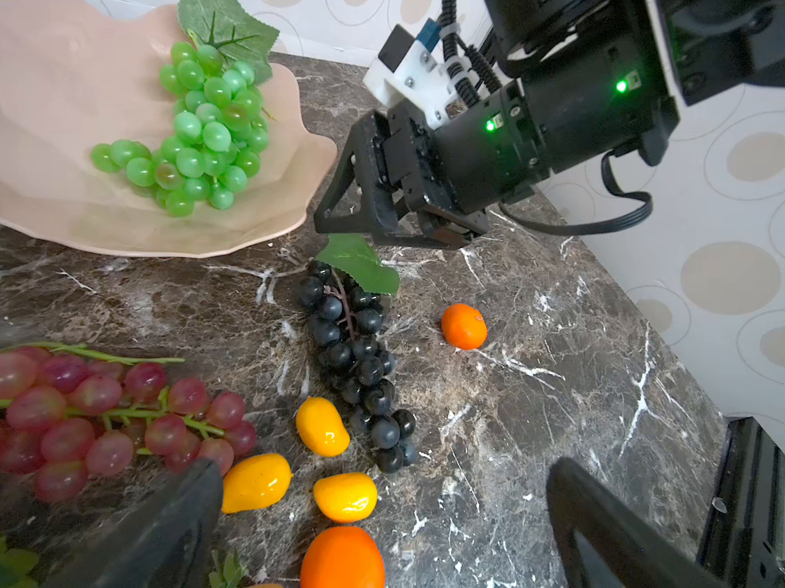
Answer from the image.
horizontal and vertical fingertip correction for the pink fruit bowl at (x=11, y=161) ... Left: 23cm, up: 6cm.
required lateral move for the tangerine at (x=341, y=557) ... Left.
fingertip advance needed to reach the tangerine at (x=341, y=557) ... 4cm.
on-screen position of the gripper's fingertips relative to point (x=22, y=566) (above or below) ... Above.
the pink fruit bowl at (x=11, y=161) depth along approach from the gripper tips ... 16cm.
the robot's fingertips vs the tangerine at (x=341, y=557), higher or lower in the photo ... Higher.
